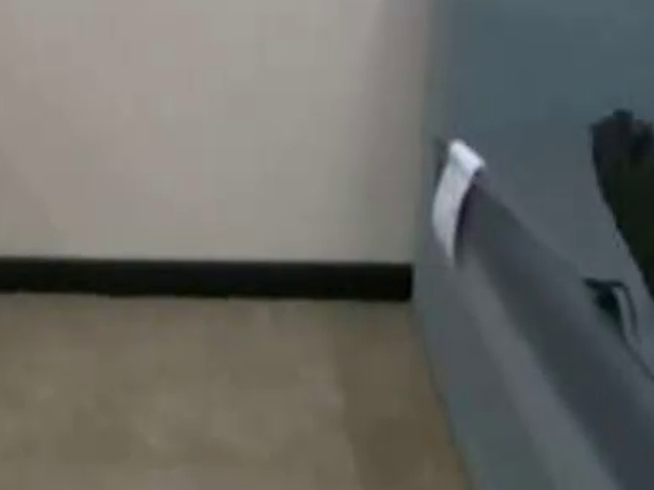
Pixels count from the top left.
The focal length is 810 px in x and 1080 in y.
From the camera, how far is the surface at (189,398)?
a. 51.7 cm
b. 110.1 cm
c. 234.4 cm
b.
From the camera, how far is the surface at (596,101)?
a. 186.5 cm
b. 110.2 cm
b.
From the camera, how far is the surface at (424,116)?
a. 49.6 cm
b. 125.3 cm
c. 78.8 cm
b.
From the camera, how far is the surface at (48,414)?
a. 27.9 cm
b. 198.9 cm
c. 103.3 cm
d. 53.7 cm
c.
From the camera, how far is the surface at (375,224)?
a. 83.5 cm
b. 209.9 cm
c. 132.4 cm
d. 332.9 cm
c.
From the camera, how far is the surface at (568,358)?
a. 67.7 cm
b. 99.3 cm
a.
